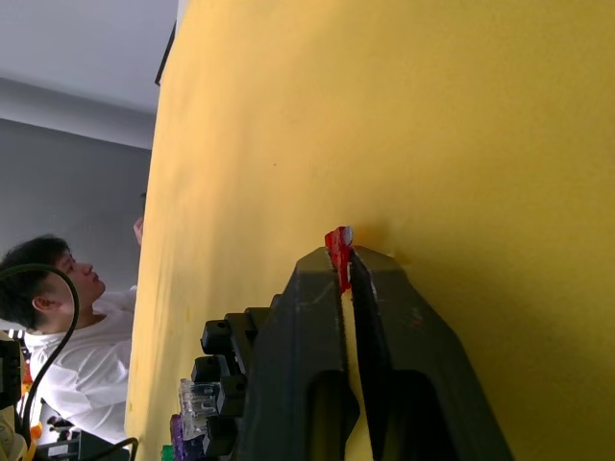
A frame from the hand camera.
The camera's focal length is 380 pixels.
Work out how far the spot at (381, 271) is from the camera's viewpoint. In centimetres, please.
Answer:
7.9 centimetres, roughly.
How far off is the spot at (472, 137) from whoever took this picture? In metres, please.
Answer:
It's 0.080 metres away.
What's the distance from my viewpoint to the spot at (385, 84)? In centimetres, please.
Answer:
About 10.4 centimetres from the camera.
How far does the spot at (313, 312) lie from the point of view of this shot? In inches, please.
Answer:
Roughly 2.6 inches from the viewpoint.
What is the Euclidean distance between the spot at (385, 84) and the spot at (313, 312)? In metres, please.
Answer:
Approximately 0.068 metres.
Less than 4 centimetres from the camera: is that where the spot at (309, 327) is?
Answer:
No.
